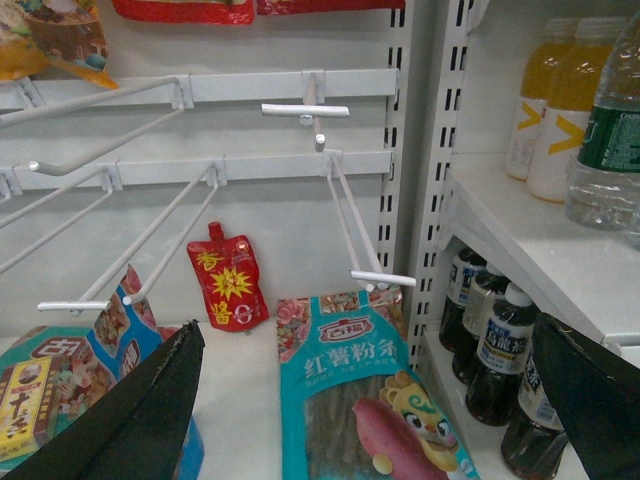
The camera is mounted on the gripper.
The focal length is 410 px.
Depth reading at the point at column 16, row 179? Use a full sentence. From the viewpoint of this photo, the point at column 16, row 179 is 0.489 m away.
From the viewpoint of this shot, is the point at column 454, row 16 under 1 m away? Yes.
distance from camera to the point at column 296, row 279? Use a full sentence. From the viewpoint of this photo, the point at column 296, row 279 is 0.638 m away.
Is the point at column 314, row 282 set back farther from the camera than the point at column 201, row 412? Yes.
